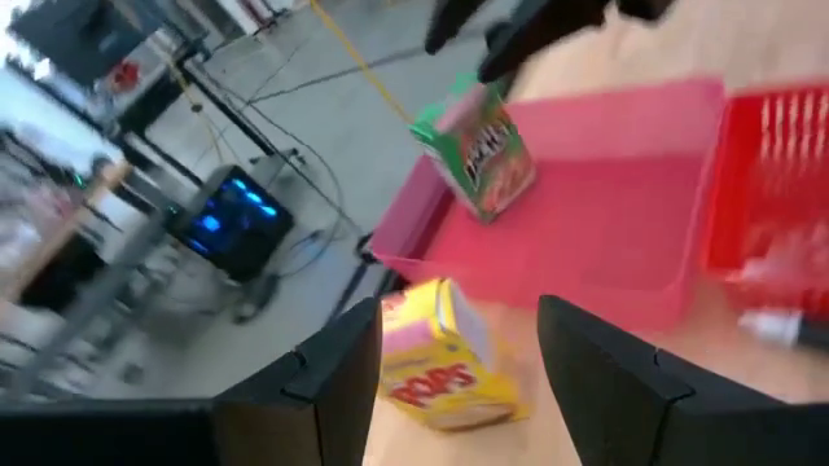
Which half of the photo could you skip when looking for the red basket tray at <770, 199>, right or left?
left
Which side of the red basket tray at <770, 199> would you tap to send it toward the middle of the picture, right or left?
right
